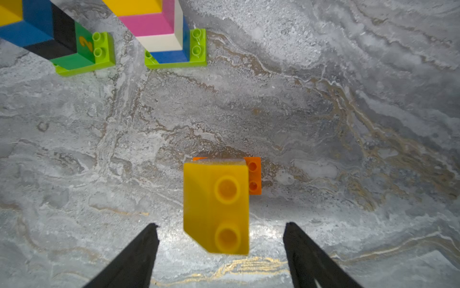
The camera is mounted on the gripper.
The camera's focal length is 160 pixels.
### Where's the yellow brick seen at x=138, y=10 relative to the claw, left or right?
The yellow brick seen at x=138, y=10? left.

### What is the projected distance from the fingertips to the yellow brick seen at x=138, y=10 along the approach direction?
Approx. 6.1 cm.

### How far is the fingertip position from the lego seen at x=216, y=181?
Around 5.0 cm, I'd say.

